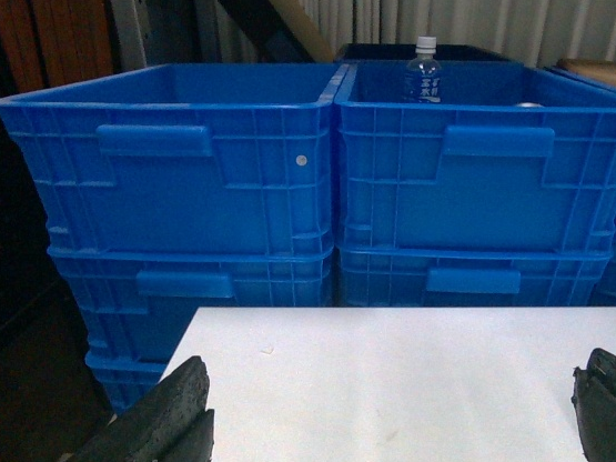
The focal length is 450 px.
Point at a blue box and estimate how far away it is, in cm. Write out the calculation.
Location: (183, 157)
Endpoints: (26, 159), (330, 159)
Apparent span = 330 - 26 = 304 px
Real span ≈ 29.9 cm
Distance from the camera = focal length · real span / apparent span = 450 · 29.9 / 304 = 44.3 cm
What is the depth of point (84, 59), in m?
0.776
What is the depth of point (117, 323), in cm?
53.5
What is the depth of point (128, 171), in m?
0.433
